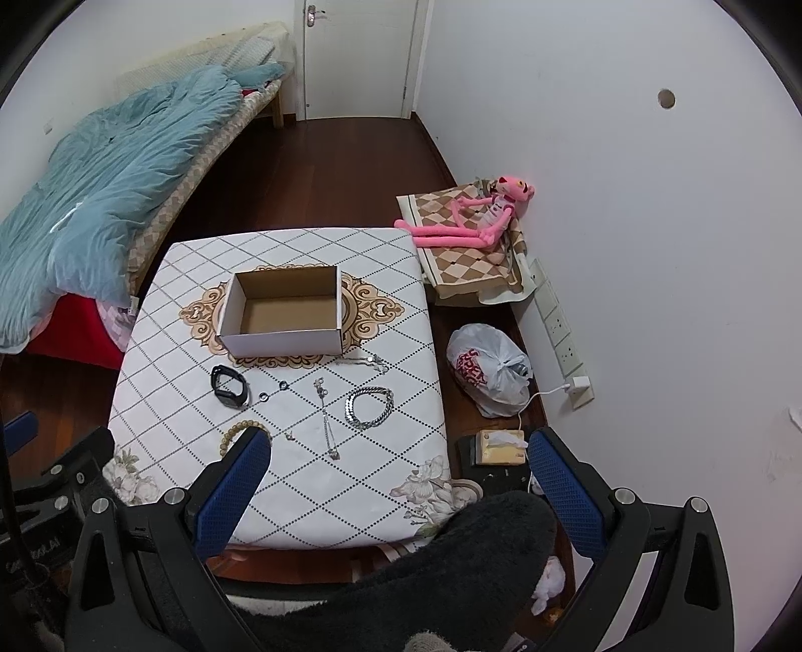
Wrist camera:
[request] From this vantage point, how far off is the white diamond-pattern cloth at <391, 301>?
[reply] Around 21in
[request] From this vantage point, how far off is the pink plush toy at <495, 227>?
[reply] Around 33in
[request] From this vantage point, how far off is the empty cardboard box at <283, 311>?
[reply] Around 19in
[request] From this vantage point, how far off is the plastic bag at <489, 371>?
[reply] Around 30in
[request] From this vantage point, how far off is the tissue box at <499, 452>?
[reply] Around 30in
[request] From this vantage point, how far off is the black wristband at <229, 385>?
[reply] Around 16in
